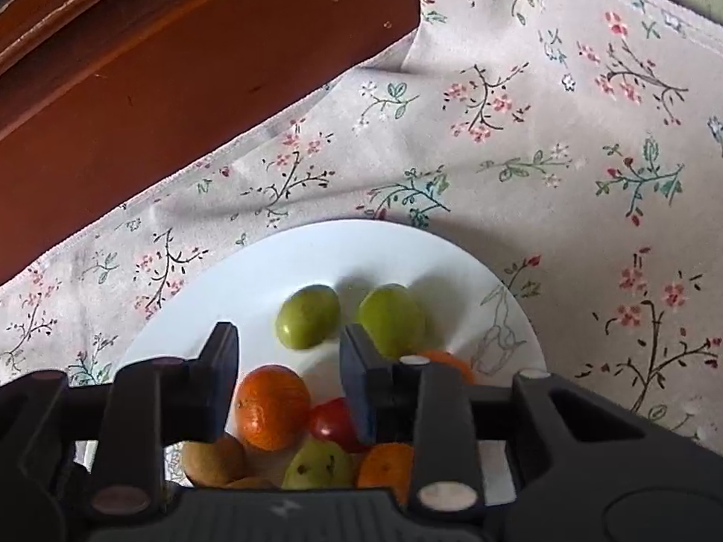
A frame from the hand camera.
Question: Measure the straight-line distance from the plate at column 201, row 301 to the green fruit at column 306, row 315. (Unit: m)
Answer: About 0.066 m apart.

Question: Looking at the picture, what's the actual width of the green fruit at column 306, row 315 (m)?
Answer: Looks like 0.028 m.

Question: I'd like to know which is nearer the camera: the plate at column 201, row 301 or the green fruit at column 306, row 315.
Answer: Looks like the green fruit.

